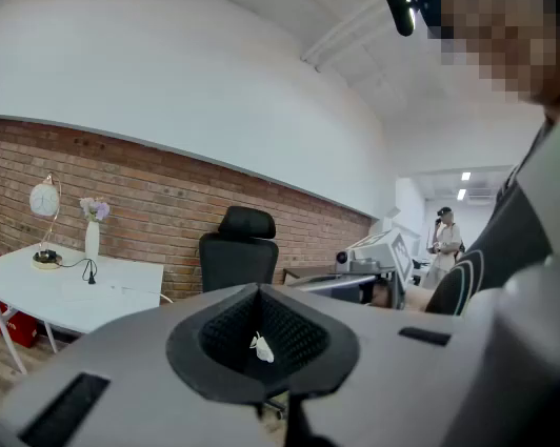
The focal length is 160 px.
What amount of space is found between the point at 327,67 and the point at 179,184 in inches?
85.68

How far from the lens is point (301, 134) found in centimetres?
121.6

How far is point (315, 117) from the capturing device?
1.311m

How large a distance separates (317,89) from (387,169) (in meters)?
1.854

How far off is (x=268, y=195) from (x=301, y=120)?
2.363 ft

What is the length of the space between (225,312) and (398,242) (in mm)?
233

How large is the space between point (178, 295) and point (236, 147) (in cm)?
104.4

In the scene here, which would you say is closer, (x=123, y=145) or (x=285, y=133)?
(x=123, y=145)

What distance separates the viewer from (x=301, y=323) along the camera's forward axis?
0.242 feet

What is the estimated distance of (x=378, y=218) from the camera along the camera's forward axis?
2278mm

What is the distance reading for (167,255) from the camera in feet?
2.743

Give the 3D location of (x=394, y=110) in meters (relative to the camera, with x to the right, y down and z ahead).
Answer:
(1.981, -1.797, 2.022)

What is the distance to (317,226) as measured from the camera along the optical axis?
161.7 cm

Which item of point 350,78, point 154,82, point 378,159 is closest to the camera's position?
point 154,82

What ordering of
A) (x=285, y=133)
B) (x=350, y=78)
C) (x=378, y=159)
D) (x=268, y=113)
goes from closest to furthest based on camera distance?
(x=268, y=113) < (x=285, y=133) < (x=350, y=78) < (x=378, y=159)

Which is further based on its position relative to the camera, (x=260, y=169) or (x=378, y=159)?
(x=378, y=159)

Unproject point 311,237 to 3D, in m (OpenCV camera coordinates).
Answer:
(0.305, 0.136, 1.573)

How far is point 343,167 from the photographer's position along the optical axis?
5.272 ft

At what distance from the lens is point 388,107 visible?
6.518ft

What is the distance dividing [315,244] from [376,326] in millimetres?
1613

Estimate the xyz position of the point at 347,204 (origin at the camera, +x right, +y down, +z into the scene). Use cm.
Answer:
(74.6, -19.7, 169.6)

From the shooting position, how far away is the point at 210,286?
874 mm
